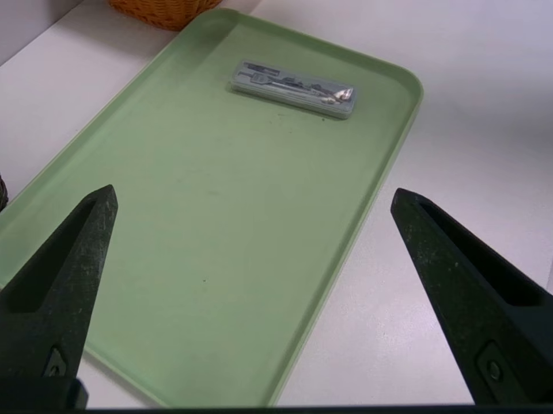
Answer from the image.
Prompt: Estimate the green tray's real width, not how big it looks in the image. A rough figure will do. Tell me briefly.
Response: Roughly 11 inches.

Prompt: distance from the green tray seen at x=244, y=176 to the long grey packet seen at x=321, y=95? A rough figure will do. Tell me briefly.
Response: Just about 5 inches.

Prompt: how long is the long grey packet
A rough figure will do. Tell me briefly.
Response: Around 5 inches long.

